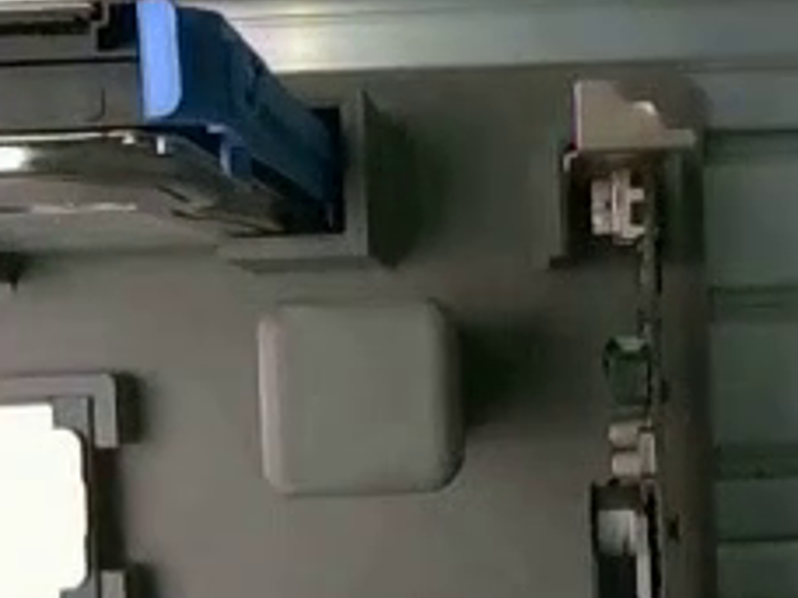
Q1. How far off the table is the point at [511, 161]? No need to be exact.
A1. approximately 0 centimeters

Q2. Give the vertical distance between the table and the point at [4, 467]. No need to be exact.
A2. approximately 2 centimeters

